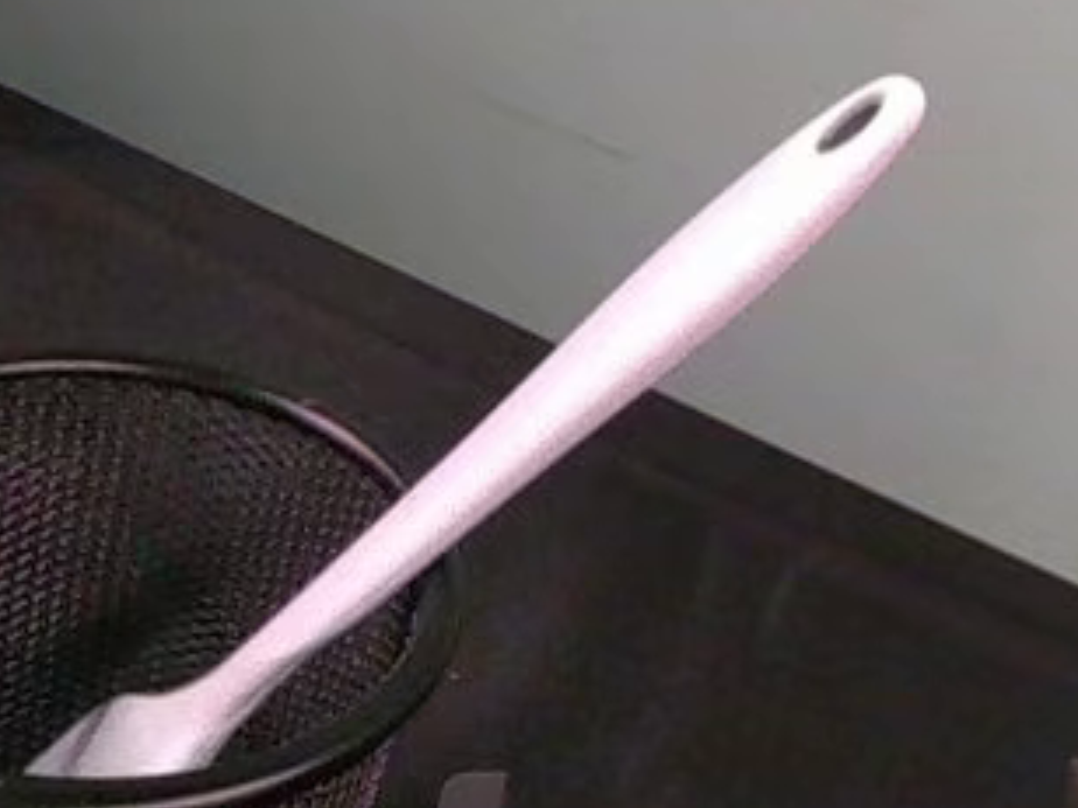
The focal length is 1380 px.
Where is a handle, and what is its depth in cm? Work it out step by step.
Location: (778, 211)
Endpoints: (222, 714), (916, 84)
Apparent size = sqrt((916 - 222)^2 + (714 - 84)^2) = 937 px
Physical size ≈ 13.3 cm
Depth = focal length * physical size / apparent size = 1380 * 13.3 / 937 = 19.6 cm
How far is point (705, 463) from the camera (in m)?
0.42
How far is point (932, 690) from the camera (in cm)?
36.5
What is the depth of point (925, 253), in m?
0.72
